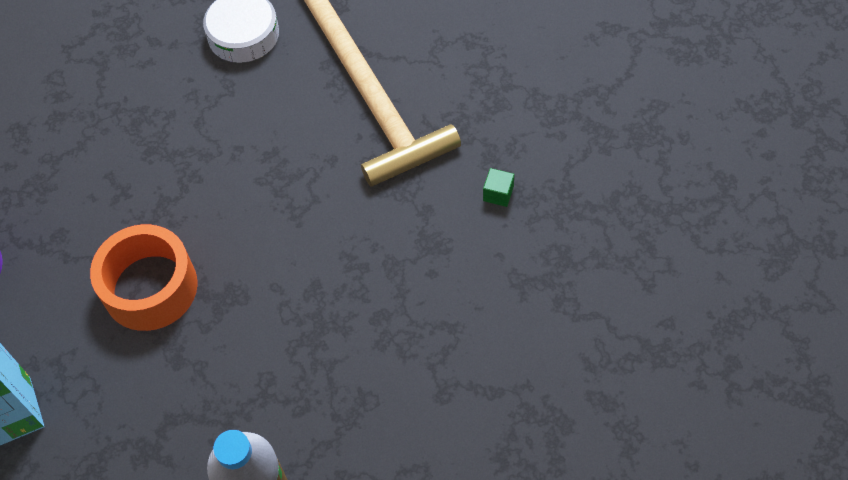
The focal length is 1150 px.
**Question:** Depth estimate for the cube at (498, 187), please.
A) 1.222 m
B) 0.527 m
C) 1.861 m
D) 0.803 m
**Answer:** A)

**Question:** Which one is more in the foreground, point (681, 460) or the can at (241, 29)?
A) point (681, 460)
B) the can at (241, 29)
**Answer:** A)

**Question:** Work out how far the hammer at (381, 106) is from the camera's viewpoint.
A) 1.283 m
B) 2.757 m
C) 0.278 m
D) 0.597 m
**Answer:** A)

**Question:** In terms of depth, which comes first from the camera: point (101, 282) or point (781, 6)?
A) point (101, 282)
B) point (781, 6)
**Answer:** A)

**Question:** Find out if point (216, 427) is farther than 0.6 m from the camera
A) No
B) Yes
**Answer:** B)

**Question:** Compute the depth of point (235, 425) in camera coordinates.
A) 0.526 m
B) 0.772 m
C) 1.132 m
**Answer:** C)

